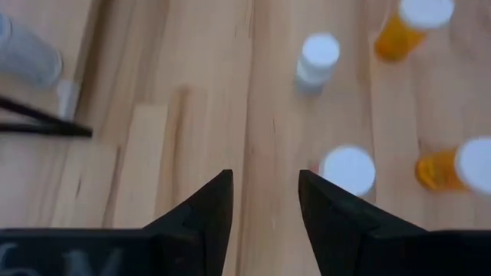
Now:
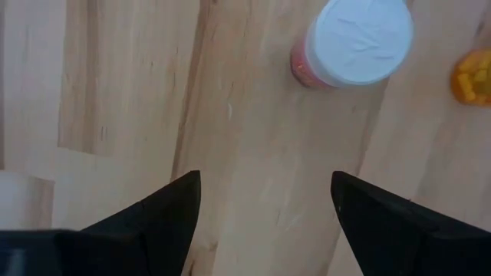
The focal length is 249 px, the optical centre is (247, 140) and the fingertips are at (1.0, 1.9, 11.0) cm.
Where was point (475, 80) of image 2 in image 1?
[430, 176]
